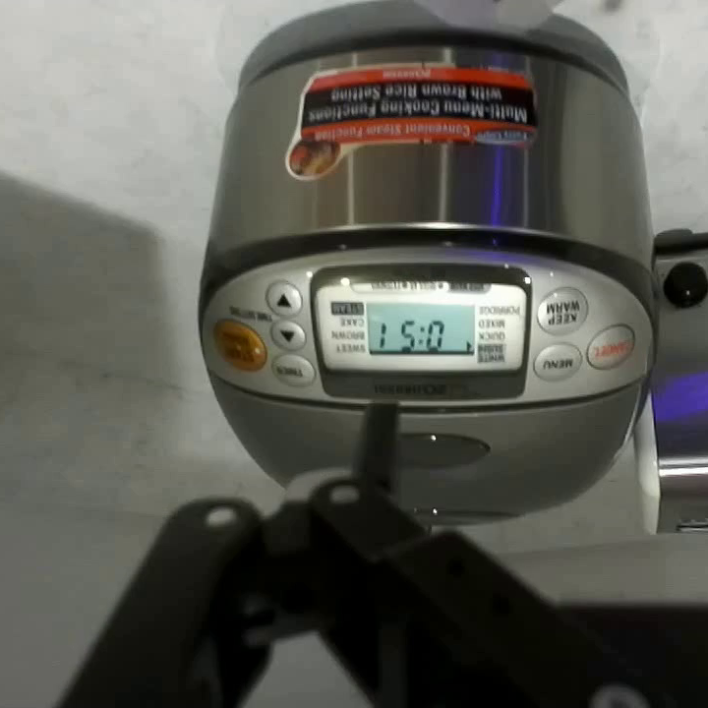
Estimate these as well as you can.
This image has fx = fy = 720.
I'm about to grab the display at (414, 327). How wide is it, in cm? About 2.1 centimeters, judging by the image.
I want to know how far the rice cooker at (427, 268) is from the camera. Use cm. I'd estimate 27.9 centimeters.
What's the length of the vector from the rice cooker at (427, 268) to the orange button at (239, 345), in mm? About 88 millimeters apart.
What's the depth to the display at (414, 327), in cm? Roughly 29.6 centimeters.
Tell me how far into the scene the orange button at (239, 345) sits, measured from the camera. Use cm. Roughly 30.4 centimeters from the viewpoint.
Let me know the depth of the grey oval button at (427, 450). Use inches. 13.0 inches, roughly.
